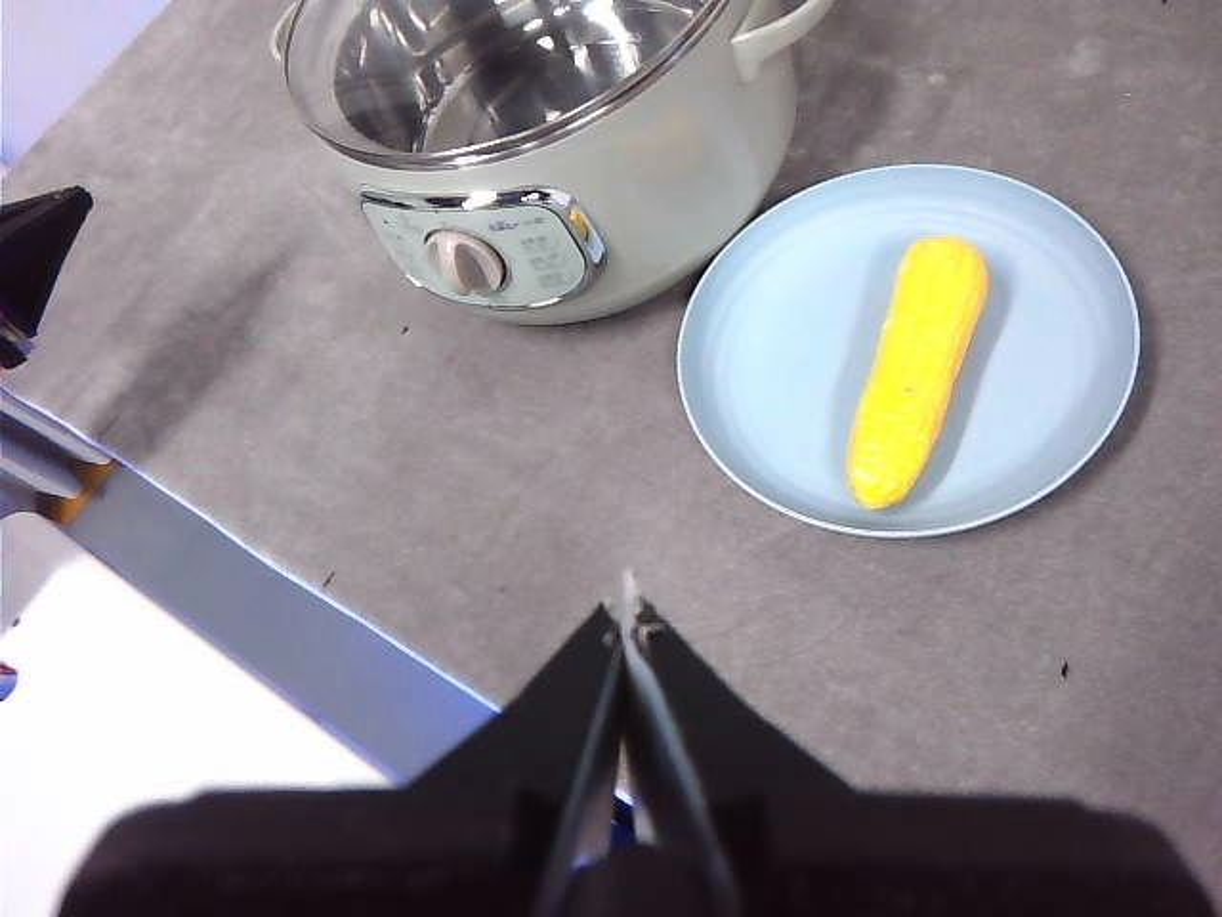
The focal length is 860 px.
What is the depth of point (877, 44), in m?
0.509
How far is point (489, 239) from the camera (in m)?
0.393
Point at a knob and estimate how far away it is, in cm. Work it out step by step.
Position in the image: (464, 258)
Opposite edges: (434, 231), (494, 291)
Size in pixels = sqrt((494 - 434)^2 + (291 - 231)^2) = 85 px
Real size: about 3.9 cm
Depth = focal length * real size / size in pixels = 860 * 3.9 / 85 = 39.5 cm
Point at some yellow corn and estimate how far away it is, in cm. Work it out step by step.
Position in the image: (940, 295)
Opposite edges: (867, 507), (955, 240)
Size in pixels = sqrt((955 - 867)^2 + (507 - 240)^2) = 281 px
Real size: about 12.8 cm
Depth = focal length * real size / size in pixels = 860 * 12.8 / 281 = 39.2 cm
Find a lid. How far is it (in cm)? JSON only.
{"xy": [413, 85], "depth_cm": 48.6}
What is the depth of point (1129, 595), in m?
0.339
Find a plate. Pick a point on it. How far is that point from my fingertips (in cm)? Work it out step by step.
Where the fingertips would meet: at (625, 621), depth: about 13.4 cm
Plate: at (778, 335), depth: about 43.6 cm
Ahead = object depth - fingertip depth = 43.6 - 13.4 = 30.2 cm
Right of the fingertips: about 7.7 cm
Down from the fingertips: about -8.7 cm
Total distance = sqrt(ahead^2 + right^2 + down^2) = sqrt(30.2^2 + 7.7^2 + (-8.7)^2) = 32.4 cm
